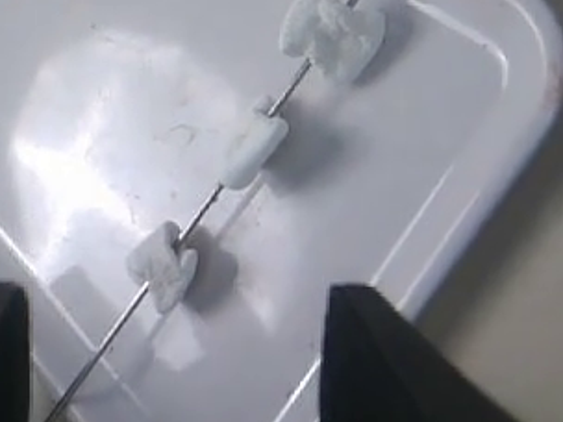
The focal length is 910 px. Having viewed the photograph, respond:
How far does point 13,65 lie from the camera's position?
1.194 ft

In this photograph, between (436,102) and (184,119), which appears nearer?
(436,102)

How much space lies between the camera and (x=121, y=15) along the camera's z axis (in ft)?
1.095

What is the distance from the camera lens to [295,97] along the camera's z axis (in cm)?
28.9

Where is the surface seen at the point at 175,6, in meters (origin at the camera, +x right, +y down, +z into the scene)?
(-0.038, -0.073, 0.320)

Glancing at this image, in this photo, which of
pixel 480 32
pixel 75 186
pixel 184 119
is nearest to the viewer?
pixel 480 32

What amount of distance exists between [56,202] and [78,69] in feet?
0.171

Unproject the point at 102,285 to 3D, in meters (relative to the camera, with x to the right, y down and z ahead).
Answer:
(-0.063, 0.027, 0.324)

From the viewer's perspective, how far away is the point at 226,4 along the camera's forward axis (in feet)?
1.007

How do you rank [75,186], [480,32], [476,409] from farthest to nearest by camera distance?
1. [75,186]
2. [480,32]
3. [476,409]

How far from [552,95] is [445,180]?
37 millimetres

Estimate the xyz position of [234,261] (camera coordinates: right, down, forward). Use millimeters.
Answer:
(-15, 16, 295)

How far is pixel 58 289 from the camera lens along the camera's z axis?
0.336 m

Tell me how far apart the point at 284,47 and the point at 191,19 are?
0.171ft

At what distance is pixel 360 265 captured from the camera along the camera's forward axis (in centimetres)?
27.2

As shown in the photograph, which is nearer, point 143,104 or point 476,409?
point 476,409

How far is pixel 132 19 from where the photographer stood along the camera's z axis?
33.0cm

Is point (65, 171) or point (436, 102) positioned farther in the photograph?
point (65, 171)

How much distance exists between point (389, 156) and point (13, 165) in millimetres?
163

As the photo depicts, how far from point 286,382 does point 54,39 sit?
0.165m

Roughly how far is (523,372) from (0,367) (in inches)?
6.91

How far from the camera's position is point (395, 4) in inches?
10.72

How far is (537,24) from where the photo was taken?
0.243 m
